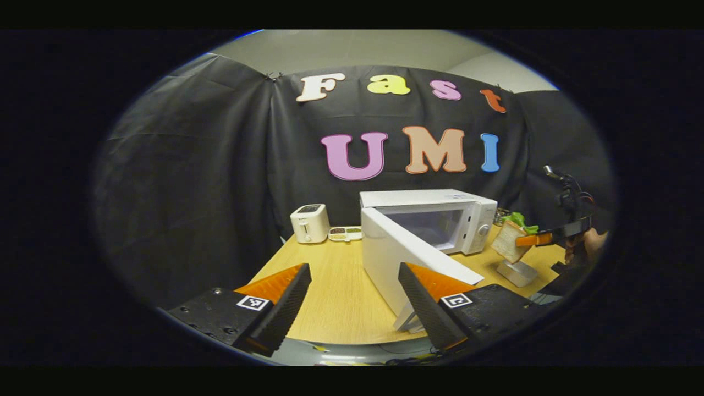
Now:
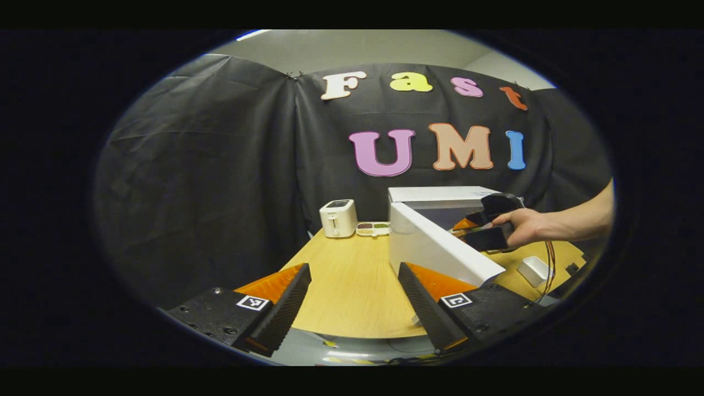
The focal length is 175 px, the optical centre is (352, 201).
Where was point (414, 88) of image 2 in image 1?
[391, 90]
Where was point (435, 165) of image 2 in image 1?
[408, 168]
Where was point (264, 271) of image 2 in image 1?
[239, 278]
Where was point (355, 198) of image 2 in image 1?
[326, 203]
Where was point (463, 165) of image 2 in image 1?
[436, 168]
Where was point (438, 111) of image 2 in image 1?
[413, 114]
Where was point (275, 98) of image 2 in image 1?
[250, 100]
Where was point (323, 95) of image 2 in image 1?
[299, 97]
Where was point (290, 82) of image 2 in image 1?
[268, 83]
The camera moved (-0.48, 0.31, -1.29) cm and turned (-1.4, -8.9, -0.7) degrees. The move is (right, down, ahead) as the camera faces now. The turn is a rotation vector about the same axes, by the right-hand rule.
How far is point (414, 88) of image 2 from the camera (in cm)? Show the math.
Same point in image 1: (391, 90)
Lens distortion: too large to triangulate
Depth ≈ 71.0 cm
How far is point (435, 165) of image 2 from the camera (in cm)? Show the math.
Same point in image 1: (408, 168)
Lens distortion: too large to triangulate
Depth ≈ 78.9 cm
